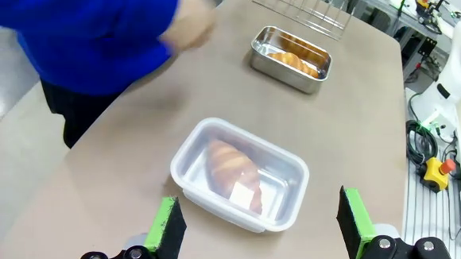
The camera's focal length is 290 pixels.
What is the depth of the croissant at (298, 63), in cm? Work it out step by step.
Physical span ~ 11.1 cm
Endpoints: (276, 52), (318, 73)
Apparent span = sqrt((318 - 276)**2 + (73 - 52)**2) = 47 px
Depth = focal length * physical span / apparent span = 290 * 11.1 / 47 = 68.5 cm
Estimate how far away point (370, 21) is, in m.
2.444
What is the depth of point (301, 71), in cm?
60.4
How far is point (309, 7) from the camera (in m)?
0.942
